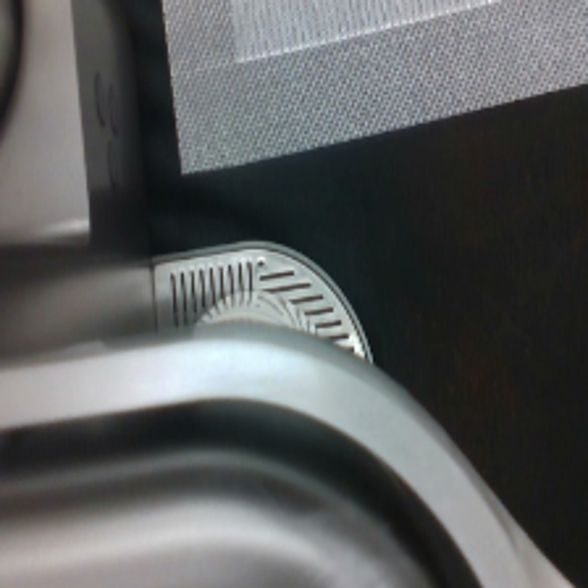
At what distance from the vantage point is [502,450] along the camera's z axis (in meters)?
0.41

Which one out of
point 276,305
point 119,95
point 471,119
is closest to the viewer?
point 119,95

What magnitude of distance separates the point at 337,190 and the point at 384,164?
0.03 metres

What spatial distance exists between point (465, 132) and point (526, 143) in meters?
0.04

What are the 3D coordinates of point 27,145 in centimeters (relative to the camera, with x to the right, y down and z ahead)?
(-11.3, -4.0, 26.6)

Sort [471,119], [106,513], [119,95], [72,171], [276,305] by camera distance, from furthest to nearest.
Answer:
[471,119]
[276,305]
[119,95]
[72,171]
[106,513]

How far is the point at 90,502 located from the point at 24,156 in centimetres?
19.2

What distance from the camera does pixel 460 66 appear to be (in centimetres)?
40.5

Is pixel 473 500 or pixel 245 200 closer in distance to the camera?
pixel 473 500

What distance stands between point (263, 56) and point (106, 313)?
0.535 ft

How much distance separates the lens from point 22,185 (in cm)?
26.5

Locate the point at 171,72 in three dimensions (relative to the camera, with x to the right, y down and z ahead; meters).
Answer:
(-0.081, -0.091, 0.399)

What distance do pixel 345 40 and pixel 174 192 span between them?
12.3 cm

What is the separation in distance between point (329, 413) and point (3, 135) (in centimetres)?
20.9

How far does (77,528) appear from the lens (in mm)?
99

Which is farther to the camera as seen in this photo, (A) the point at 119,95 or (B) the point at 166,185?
(B) the point at 166,185

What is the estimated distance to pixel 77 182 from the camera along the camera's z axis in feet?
0.88

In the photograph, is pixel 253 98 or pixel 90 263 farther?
pixel 253 98

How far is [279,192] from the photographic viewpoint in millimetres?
402

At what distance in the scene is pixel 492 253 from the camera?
0.41 meters

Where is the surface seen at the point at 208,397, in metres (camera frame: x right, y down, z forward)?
(-0.016, 0.012, 0.110)

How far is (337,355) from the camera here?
110mm

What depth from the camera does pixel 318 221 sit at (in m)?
0.40
